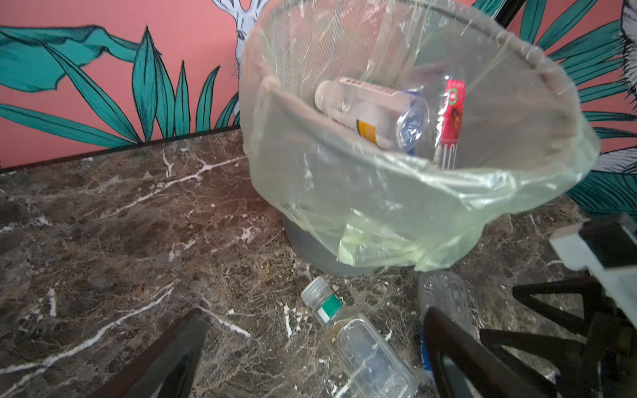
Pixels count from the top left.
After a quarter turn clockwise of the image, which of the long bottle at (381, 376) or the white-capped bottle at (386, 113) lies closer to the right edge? the white-capped bottle
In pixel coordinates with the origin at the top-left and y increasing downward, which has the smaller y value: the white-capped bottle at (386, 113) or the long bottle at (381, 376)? the white-capped bottle
